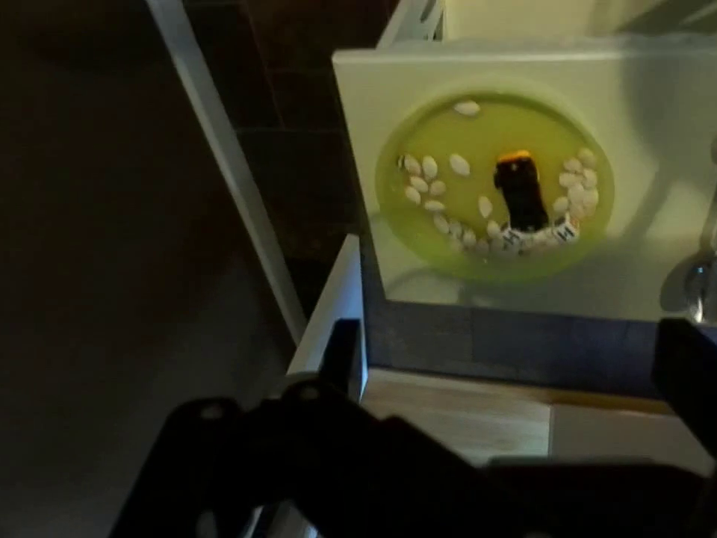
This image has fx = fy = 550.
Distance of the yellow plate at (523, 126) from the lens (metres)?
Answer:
0.387 meters
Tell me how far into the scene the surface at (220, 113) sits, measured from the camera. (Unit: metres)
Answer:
1.335 meters
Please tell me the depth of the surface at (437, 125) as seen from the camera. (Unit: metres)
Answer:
0.407 meters
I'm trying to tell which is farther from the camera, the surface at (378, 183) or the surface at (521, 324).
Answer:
the surface at (521, 324)
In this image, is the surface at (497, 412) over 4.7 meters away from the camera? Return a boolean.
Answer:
false
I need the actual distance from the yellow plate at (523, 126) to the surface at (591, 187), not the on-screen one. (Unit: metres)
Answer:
0.074 meters
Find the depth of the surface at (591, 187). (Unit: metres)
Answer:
0.405 meters
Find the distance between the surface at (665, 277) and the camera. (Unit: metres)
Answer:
0.460 meters
